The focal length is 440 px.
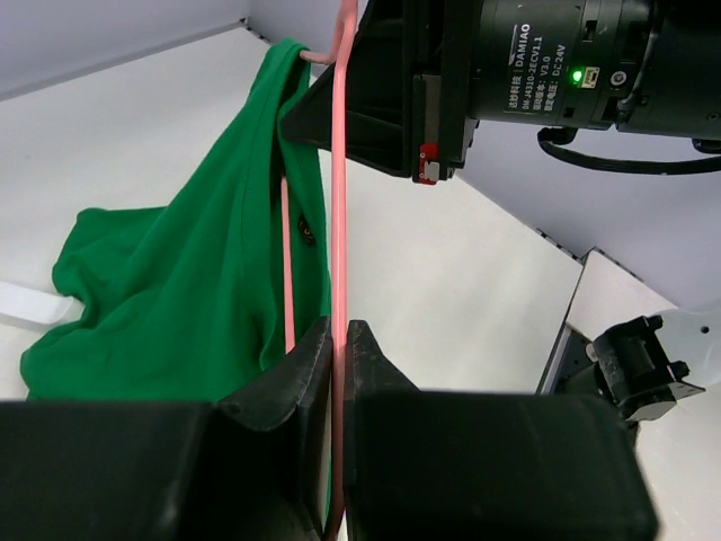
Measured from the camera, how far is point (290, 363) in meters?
0.101

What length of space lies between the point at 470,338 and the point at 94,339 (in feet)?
1.286

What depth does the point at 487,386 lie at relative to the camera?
0.496 metres

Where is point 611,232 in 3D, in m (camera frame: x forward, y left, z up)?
(0.681, -0.398, 0.070)

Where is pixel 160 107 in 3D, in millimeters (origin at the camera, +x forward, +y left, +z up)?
(589, 263, 229)

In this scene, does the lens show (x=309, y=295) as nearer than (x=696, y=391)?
Yes

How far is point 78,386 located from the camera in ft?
1.144

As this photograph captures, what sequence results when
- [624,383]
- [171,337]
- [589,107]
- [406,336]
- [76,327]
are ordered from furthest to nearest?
[406,336] > [624,383] > [76,327] > [171,337] > [589,107]

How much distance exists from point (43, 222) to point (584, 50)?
49.3cm

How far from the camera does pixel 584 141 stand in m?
0.629

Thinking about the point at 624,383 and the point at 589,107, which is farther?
the point at 624,383

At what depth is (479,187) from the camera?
0.756 metres

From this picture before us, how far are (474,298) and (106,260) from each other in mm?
422

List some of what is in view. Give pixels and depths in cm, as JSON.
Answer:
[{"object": "t-shirt", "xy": [192, 282], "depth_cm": 31.9}]

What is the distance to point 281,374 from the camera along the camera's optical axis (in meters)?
0.094

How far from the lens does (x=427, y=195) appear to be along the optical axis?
657 millimetres

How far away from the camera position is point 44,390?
1.126ft

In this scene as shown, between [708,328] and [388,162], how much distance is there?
0.351 metres
